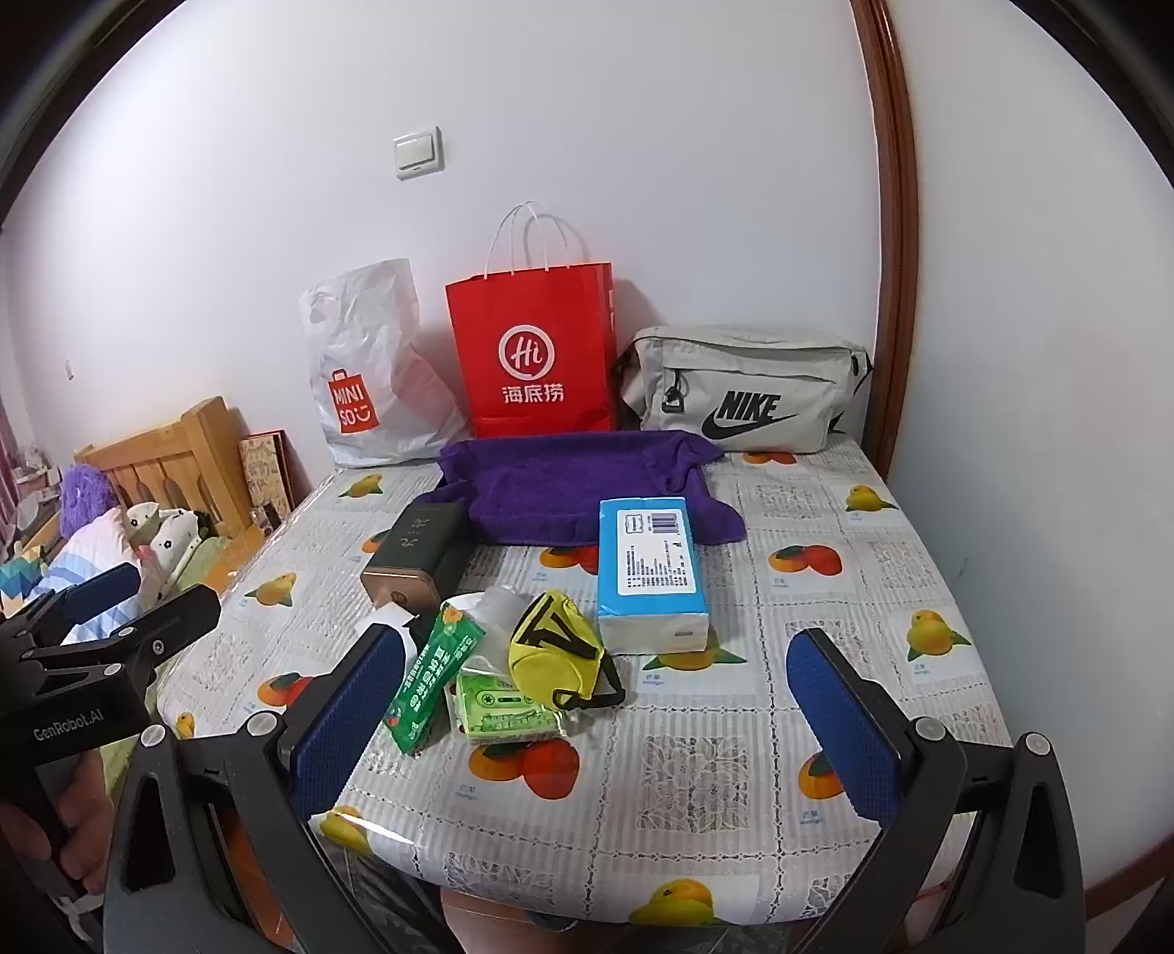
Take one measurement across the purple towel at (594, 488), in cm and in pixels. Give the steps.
Real span ~ 34.1 cm
Opposite edges: (433, 490), (705, 487)
Span in the image = sqrt((705 - 433)**2 + (490 - 487)**2) = 272 px
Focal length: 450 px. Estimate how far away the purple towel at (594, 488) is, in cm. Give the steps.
Distance = focal length * real span / span in the image = 450 * 34.1 / 272 = 56.4 cm
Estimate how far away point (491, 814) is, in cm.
25.5
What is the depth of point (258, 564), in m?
0.498
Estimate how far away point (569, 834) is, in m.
0.244
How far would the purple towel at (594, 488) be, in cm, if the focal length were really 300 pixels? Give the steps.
Distance = focal length * real span / span in the image = 300 * 34.1 / 272 = 37.6 cm
